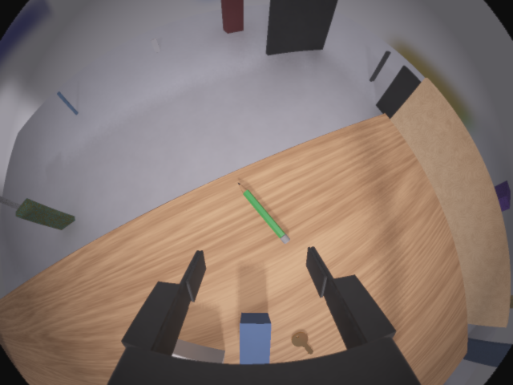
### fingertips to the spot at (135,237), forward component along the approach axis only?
10.2 centimetres

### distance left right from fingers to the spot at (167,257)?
11.8 centimetres to the left

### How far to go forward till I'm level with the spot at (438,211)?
12.3 centimetres

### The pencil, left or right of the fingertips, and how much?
1.4 centimetres to the right

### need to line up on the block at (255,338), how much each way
0.1 centimetres to the left / 11.9 centimetres down

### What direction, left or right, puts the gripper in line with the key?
right

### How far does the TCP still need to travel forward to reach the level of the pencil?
11.5 centimetres

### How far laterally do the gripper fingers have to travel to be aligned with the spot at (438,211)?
38.4 centimetres to the right

